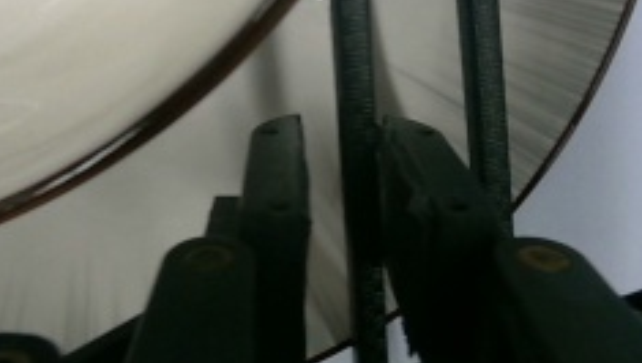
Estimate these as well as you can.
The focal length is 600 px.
Which one is closer up, the spot at pixel <424, 268> or the spot at pixel <318, 77>? spot at pixel <424, 268>
Find the distance between the spot at pixel <424, 282> and the spot at pixel <454, 83>. In m, please. A rough figure will do. Leave out the unit. 0.06
The spot at pixel <561, 88> further away than the spot at pixel <424, 282>? Yes
Can you see whether the spot at pixel <558, 298> or the spot at pixel <454, 83> is farther from the camera? spot at pixel <454, 83>
please estimate depth for the spot at pixel <113, 309>
In m, please. A rough figure will do. Leave out the unit. 0.12
dist the spot at pixel <561, 88> to the spot at pixel <113, 309> in m? A rough figure will do. Leave out the unit. 0.09
Could you tell me how far apart the spot at pixel <318, 77> and the spot at pixel <558, 298> really are in m? A rough figure will do. Leave out the unit. 0.07
